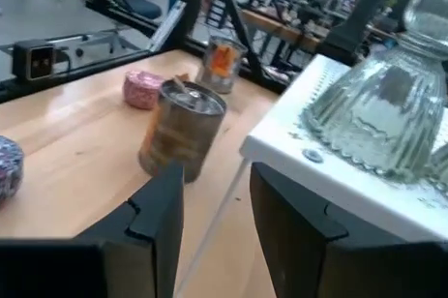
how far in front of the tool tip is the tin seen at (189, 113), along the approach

0.191 meters

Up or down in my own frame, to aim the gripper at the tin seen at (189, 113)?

down

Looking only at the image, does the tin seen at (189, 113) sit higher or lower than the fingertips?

higher

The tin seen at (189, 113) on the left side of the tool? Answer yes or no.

yes

